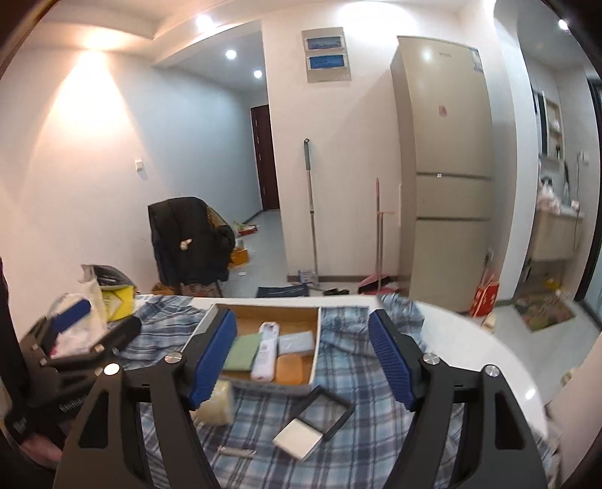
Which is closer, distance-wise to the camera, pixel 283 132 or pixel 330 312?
pixel 330 312

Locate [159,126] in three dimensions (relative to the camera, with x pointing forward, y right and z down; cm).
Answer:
(183.2, -146.7, -130.3)

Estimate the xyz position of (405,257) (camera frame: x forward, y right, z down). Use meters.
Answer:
(1.481, 0.726, 0.041)

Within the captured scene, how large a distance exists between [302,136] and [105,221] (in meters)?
1.713

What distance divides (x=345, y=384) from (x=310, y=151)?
1.592m

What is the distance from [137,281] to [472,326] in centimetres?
229.1

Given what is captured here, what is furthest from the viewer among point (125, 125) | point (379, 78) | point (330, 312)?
point (125, 125)

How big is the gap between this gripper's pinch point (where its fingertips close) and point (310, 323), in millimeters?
354

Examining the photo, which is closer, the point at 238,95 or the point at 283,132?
the point at 283,132

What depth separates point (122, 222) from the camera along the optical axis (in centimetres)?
155.5

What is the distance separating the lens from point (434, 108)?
88.7 cm

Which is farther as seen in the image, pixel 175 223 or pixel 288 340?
pixel 175 223

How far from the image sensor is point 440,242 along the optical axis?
1175 millimetres

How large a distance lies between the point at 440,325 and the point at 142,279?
2.240 metres

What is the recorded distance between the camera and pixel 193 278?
1599 mm

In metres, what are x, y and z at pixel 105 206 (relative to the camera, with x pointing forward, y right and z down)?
(1.350, -1.571, -0.363)

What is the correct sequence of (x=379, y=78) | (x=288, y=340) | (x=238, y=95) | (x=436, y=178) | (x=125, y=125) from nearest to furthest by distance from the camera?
(x=288, y=340) < (x=436, y=178) < (x=379, y=78) < (x=125, y=125) < (x=238, y=95)

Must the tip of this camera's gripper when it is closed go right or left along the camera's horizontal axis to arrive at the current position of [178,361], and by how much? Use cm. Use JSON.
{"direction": "left", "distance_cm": 4.2}

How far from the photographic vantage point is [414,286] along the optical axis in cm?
132.6

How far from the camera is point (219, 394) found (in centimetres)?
25.2

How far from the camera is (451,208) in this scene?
3.541 feet

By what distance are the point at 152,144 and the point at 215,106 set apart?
1490 mm

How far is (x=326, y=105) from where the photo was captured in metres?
1.434

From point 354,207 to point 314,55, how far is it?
1.244 metres

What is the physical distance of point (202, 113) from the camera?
253.0cm

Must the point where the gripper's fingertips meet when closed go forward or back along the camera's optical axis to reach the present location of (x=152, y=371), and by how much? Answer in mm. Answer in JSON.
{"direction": "back", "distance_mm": 71}

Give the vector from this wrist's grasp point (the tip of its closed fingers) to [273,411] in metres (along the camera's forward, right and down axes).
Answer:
(0.157, -0.041, 0.205)
